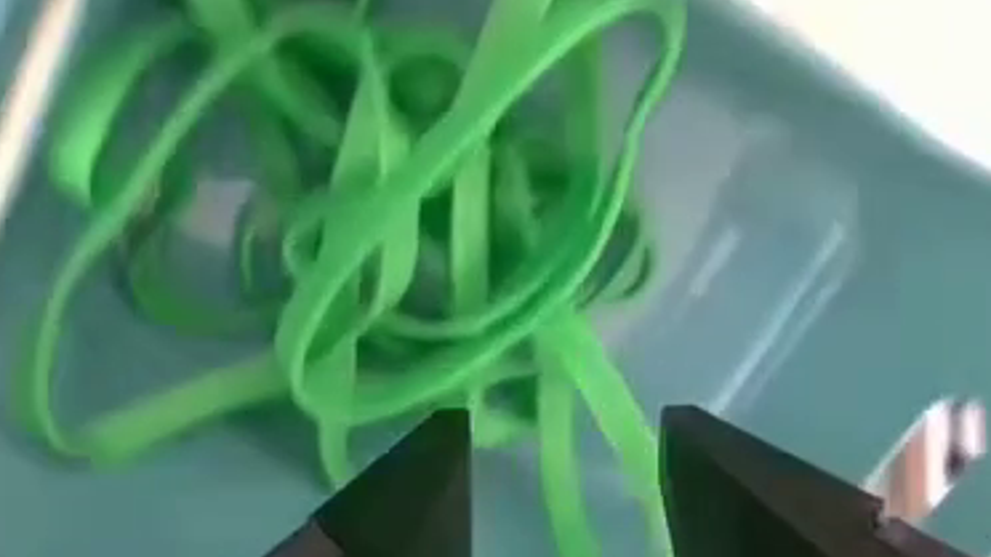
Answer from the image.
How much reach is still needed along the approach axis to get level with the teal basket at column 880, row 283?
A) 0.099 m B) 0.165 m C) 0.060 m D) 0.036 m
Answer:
C
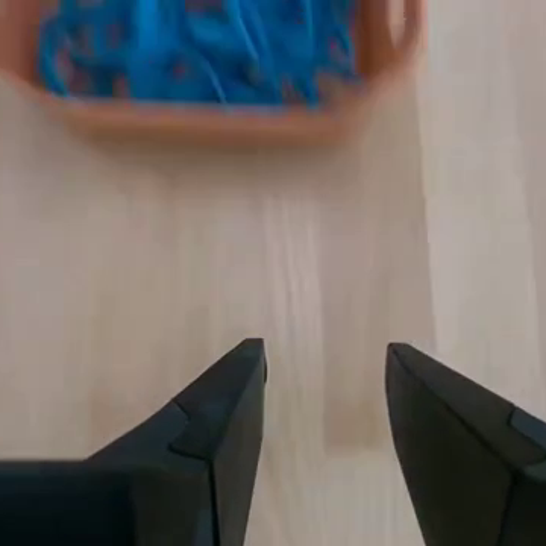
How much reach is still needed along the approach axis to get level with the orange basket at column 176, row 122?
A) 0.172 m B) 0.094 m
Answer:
B
